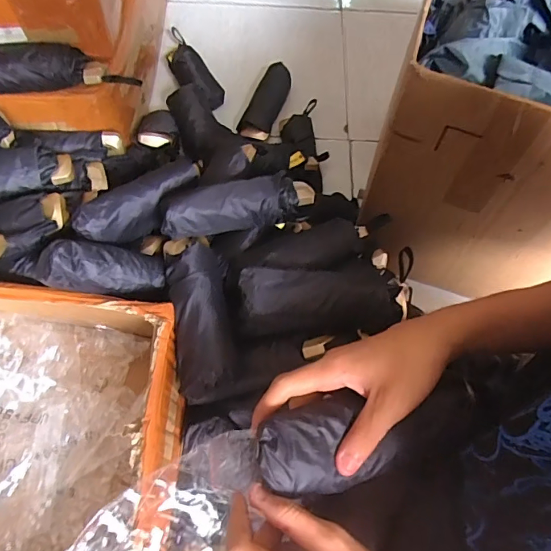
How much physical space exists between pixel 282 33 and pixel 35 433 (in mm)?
870

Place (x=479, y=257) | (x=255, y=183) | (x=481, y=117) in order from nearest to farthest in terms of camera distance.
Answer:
(x=481, y=117) < (x=255, y=183) < (x=479, y=257)

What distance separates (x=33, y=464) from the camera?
51.5cm

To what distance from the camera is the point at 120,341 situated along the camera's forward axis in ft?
1.87

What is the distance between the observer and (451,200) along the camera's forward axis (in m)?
0.51

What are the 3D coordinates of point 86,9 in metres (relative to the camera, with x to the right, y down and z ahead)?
(-0.239, -0.336, 0.559)

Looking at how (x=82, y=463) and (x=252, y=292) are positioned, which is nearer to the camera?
(x=252, y=292)

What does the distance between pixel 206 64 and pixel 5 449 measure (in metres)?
0.72

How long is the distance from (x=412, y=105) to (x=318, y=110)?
16.98 inches

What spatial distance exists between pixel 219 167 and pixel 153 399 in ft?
0.96

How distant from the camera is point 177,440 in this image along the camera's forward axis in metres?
0.46

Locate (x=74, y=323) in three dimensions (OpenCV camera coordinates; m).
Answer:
(-0.264, 0.063, 0.582)

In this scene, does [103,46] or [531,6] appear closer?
[531,6]

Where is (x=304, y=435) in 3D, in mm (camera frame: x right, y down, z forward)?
(19, 107, 294)

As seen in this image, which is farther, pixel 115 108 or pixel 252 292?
pixel 115 108

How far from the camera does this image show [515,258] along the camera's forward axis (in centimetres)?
54.6

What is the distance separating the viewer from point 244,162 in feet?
1.81

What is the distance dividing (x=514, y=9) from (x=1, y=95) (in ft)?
1.97

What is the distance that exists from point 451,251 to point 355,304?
0.700ft

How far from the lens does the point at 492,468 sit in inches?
11.79

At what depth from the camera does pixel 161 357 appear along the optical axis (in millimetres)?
422

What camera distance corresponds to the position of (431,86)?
1.324ft

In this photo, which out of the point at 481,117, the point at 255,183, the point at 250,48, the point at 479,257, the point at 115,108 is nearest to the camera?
the point at 481,117
